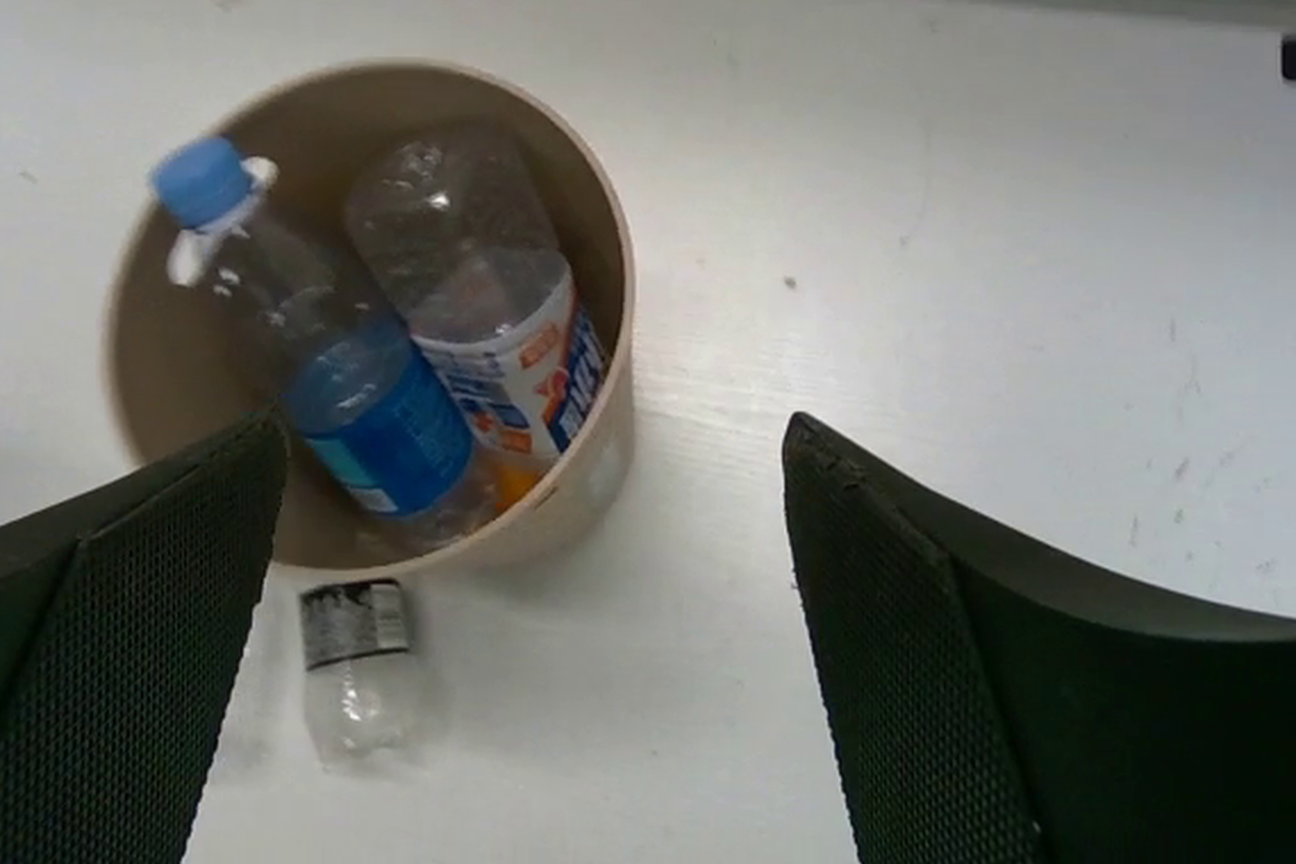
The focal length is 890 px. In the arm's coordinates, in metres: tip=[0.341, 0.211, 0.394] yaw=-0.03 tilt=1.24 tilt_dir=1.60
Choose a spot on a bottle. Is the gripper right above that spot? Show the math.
Bottle: pixel (449, 228)
Going straight down, the gripper lands at: (663, 590)
Offset right in the picture: about -0.068 m
Offset up in the picture: about 0.123 m
Picture right, in the arm's axes = (cos(yaw), sin(yaw)) = (cos(-0.03), sin(-0.03)) = (1.000, -0.030)
Picture up, in the arm's axes = (-sin(yaw), cos(yaw)) = (0.030, 1.000)
Move = offset right * picture right + offset up * picture up = -0.068 * (1.000, -0.030) + 0.123 * (0.030, 1.000) = (-0.064, 0.125) m
Goal = tip + move = (0.341, 0.211) + (-0.064, 0.125) = (0.277, 0.336) m
Distance to move = sqrt((-0.064)^2 + 0.125^2) = 0.140 m
Lined up (within 0.02 m)? 0.140 >= 0.02, so no
